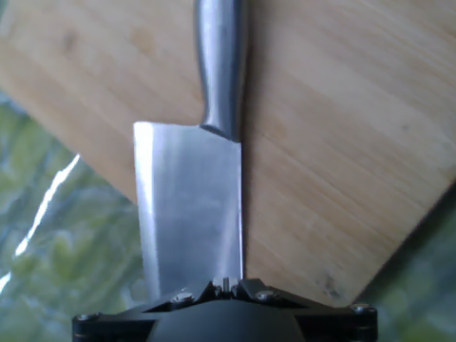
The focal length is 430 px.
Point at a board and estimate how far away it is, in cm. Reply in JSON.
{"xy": [389, 81], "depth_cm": 23.5}
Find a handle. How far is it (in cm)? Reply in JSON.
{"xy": [224, 71], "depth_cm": 25.1}
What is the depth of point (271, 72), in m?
0.260
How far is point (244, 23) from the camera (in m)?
0.246
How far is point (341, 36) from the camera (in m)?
0.242
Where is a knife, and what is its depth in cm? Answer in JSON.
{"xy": [188, 156], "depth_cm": 28.4}
